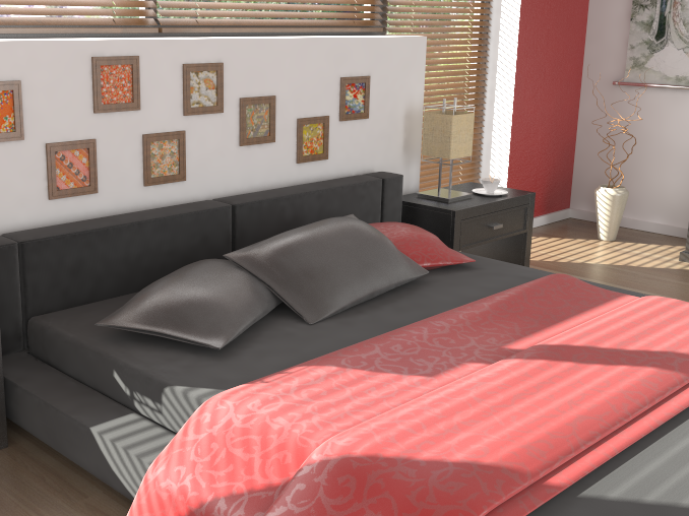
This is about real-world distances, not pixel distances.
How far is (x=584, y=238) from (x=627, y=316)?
8.83 feet

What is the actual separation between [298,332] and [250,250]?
1.36 ft

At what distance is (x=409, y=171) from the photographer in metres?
4.64

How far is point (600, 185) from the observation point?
555cm

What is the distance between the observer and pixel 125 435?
2.40 m

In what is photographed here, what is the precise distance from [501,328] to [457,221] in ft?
4.63

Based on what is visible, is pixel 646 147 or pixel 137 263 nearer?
pixel 137 263

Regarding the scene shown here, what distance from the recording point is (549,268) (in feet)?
16.1

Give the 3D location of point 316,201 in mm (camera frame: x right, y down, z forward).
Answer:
(-122, -244, 3888)

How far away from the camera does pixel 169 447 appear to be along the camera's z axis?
224cm

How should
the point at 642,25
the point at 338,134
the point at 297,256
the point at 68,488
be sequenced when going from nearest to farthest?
1. the point at 68,488
2. the point at 297,256
3. the point at 338,134
4. the point at 642,25

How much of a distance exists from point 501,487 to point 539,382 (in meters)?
0.58

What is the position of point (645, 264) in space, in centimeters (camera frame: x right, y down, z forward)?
(164, 3, 505)

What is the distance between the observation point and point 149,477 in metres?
2.20

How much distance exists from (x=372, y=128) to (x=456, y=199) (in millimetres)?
545

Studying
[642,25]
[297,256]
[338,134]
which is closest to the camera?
[297,256]

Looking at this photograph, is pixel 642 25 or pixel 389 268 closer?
pixel 389 268

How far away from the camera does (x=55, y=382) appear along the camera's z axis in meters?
2.72

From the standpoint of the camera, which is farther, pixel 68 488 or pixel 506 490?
pixel 68 488

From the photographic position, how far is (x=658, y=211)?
5786 mm

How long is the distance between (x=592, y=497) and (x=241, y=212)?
1.99 meters

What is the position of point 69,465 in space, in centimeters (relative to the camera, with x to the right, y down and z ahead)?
(-81, 61, 261)

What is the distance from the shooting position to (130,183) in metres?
3.37
